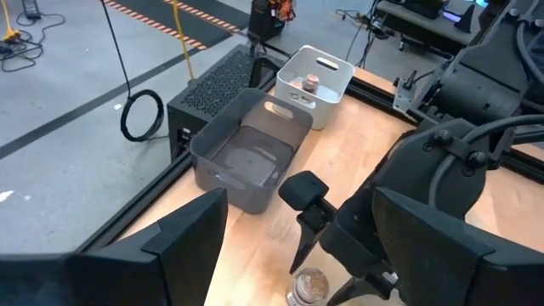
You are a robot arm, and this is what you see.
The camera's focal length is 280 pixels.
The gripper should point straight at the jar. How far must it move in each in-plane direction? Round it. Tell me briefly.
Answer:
3 cm right and 20 cm down, then it's aligned.
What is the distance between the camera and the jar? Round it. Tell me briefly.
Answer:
Looks like 32 cm.
